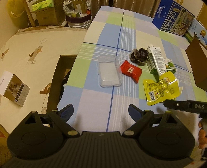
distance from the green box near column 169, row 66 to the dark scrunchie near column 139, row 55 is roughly 12.5 cm
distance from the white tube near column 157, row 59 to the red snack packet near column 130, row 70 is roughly 10.2 cm
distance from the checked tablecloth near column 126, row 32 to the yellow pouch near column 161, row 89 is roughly 29.0 cm
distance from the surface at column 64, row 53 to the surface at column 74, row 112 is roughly 56.4 cm
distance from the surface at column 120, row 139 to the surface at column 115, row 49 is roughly 31.2 cm
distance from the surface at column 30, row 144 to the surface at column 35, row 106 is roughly 54.9 cm
